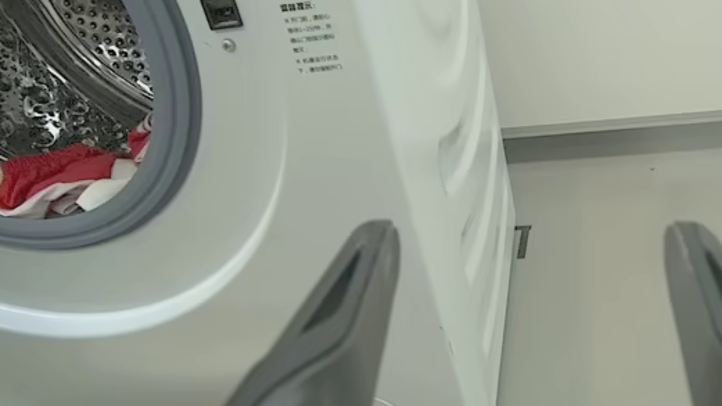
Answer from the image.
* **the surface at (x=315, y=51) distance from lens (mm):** 456
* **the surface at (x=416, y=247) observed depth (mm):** 509
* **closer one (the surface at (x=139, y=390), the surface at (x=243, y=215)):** surface at (x=243, y=215)
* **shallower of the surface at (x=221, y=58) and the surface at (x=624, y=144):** surface at (x=221, y=58)
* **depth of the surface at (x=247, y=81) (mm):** 497
